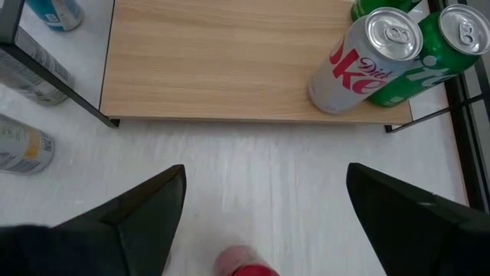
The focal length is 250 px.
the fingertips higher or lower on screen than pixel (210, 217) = higher
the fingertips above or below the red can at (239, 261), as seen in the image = above
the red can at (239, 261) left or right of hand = left
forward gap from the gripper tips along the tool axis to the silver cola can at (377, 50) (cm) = 12.5
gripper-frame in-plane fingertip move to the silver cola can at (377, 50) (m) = 0.103 right / 0.051 up
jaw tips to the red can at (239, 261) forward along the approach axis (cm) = 7.4
